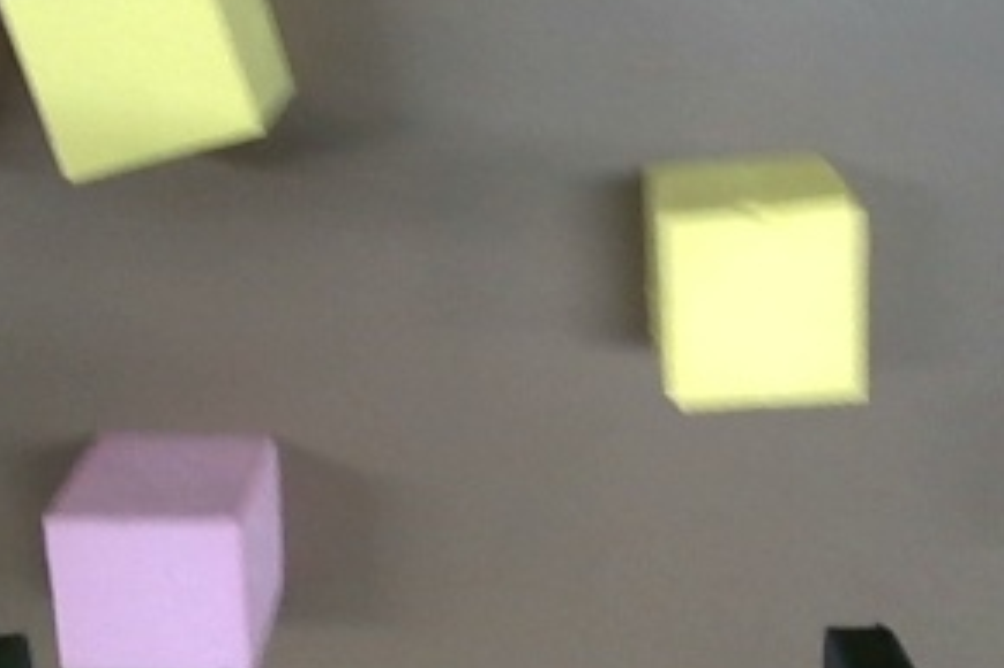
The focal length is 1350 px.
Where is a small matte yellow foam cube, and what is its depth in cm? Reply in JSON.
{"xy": [147, 46], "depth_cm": 38.0}
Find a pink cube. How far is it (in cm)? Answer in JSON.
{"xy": [160, 531], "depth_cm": 42.5}
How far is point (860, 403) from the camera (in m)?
0.475
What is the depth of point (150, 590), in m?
0.430
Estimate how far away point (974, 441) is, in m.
0.478
